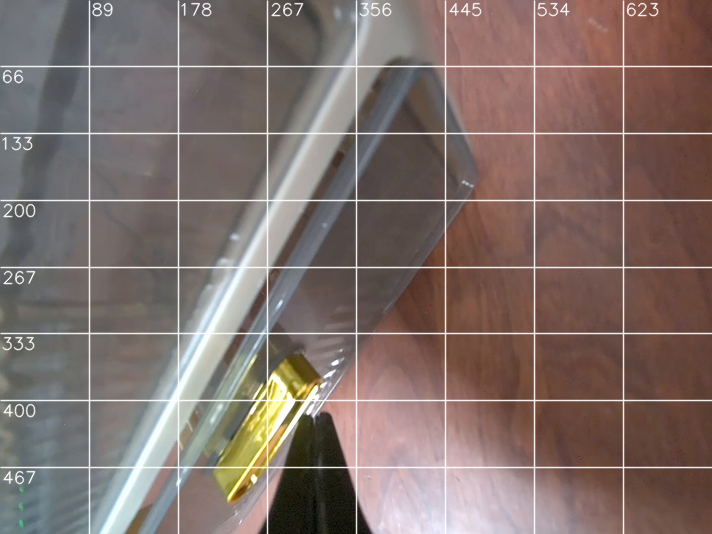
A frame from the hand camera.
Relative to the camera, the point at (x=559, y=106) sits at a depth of 114 mm.
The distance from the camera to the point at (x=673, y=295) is 98 mm.
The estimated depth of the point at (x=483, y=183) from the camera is 122 mm.
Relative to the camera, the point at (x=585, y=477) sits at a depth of 103 mm.
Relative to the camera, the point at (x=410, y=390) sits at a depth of 128 mm.
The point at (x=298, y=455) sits 75 mm from the camera.
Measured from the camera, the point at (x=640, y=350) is 100 mm away.
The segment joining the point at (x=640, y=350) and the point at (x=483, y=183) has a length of 67 mm.
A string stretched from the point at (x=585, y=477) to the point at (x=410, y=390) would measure 56 mm.
